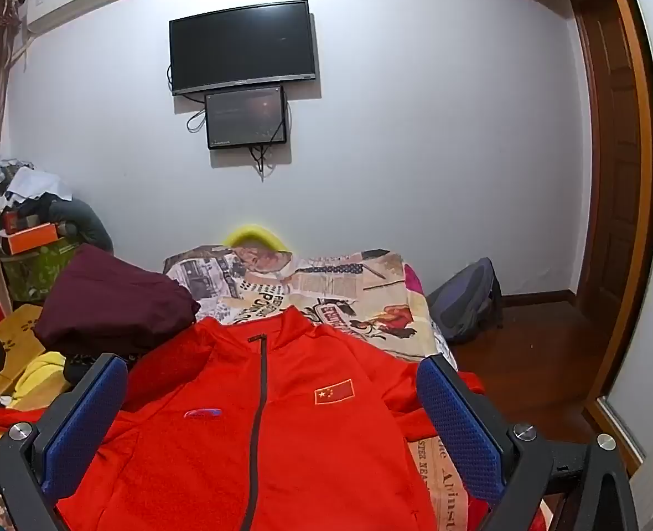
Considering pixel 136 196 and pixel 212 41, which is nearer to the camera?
pixel 212 41

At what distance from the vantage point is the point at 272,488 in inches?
12.13

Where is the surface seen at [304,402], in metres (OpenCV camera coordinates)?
(-0.027, 0.195, 0.461)

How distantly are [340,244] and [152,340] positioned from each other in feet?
4.48

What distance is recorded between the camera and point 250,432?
1.339 feet

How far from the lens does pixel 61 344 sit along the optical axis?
42.0 centimetres

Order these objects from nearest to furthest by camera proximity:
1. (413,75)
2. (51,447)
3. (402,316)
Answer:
(51,447) → (402,316) → (413,75)

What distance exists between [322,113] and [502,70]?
1080 mm

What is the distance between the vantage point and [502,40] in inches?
56.45

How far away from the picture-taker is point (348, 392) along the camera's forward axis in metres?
0.46

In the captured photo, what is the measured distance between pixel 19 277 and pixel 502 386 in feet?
7.98

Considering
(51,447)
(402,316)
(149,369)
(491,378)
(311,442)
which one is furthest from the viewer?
(491,378)

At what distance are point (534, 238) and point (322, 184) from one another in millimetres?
1346

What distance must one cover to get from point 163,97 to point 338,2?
104.6 centimetres

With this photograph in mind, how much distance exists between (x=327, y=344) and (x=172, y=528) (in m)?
0.38

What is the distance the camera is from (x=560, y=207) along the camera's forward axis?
5.790ft

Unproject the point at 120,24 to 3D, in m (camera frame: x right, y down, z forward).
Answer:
(-1.088, -1.380, 1.300)

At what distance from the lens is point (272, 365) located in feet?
1.82

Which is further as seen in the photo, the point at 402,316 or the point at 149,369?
the point at 402,316

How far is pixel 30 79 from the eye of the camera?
1316 millimetres

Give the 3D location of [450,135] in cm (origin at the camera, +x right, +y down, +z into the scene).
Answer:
(67.2, -66.7, 161.9)

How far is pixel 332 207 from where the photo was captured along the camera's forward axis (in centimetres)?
172.5

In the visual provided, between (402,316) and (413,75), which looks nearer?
(402,316)
